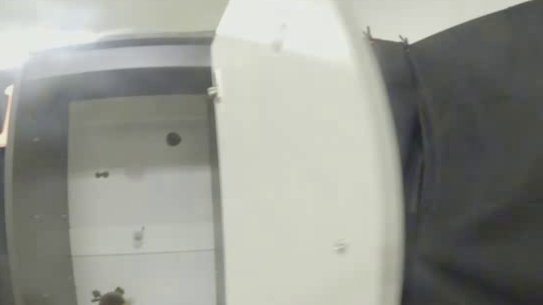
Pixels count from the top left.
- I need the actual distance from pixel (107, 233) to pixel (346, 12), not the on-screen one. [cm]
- around 71.5 cm
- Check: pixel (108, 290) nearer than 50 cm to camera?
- no
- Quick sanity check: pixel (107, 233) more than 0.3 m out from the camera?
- yes
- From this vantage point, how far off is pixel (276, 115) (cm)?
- around 27.4 cm
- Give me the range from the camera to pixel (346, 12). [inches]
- around 6.9 in
